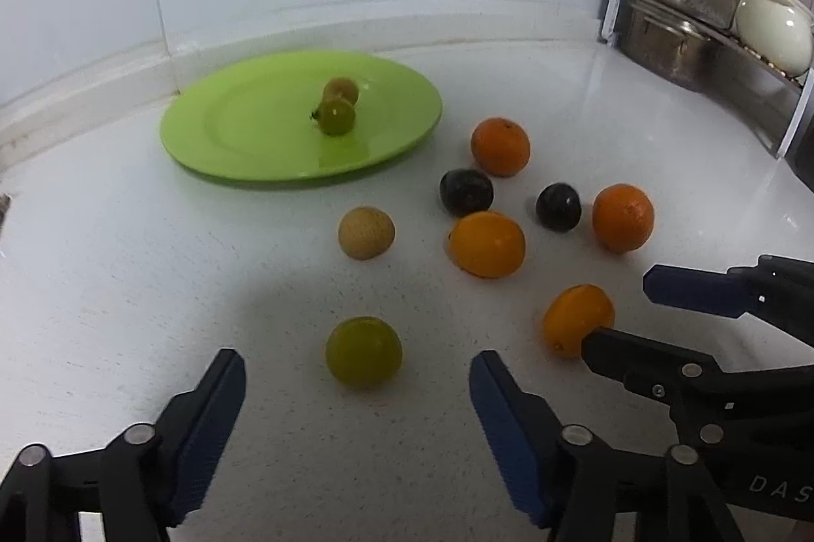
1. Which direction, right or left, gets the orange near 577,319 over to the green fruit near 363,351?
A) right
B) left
B) left
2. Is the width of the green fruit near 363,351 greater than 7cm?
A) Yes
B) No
B) No
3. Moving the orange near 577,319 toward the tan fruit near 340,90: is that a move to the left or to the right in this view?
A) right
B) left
B) left
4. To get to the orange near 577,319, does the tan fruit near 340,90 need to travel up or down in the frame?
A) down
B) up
A) down
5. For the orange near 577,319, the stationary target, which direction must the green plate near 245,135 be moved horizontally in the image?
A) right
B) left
A) right
